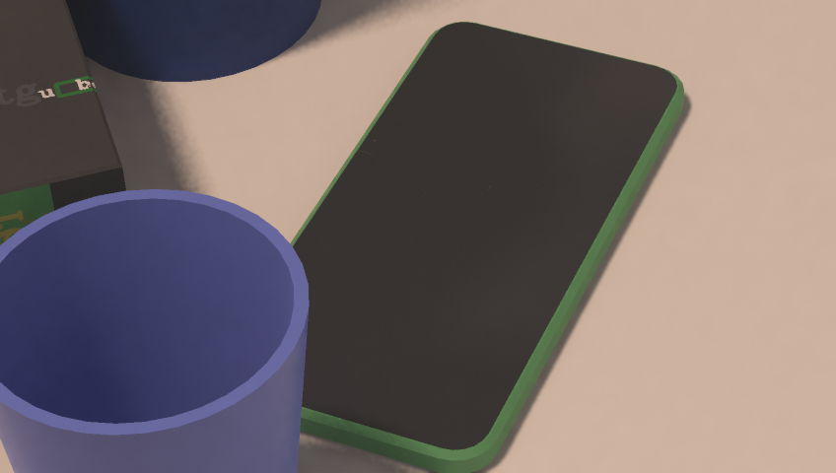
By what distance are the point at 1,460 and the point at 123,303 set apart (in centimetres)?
7.5

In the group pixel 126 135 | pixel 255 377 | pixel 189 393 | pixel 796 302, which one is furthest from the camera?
pixel 126 135

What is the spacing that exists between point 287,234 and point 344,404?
0.072 meters

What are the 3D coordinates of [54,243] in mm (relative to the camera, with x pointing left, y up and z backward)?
(77, -2, -526)

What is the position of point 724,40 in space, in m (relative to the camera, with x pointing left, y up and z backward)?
(-0.086, 0.055, -0.702)

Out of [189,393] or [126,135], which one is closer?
[189,393]

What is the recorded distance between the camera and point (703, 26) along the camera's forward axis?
70.8 centimetres

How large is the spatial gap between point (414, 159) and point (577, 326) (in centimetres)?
6.9

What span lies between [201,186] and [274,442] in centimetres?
17.2

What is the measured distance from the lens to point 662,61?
2.286 ft

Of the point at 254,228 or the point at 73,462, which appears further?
the point at 254,228

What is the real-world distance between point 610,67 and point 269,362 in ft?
0.724

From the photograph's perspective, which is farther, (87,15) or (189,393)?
(87,15)

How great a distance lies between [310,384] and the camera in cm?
59.9

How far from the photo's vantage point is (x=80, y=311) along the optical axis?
1.766 ft

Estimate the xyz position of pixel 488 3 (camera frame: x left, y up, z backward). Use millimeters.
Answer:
(-20, 67, -719)

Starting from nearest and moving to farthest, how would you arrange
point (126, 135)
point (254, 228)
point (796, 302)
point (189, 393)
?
point (254, 228), point (189, 393), point (796, 302), point (126, 135)

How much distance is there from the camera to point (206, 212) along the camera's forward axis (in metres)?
0.526

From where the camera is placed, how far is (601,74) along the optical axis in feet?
2.233

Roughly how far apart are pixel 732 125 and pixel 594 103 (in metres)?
0.038

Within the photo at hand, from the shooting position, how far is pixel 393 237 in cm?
63.6

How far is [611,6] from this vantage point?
716mm

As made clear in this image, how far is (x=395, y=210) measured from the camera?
0.643 m
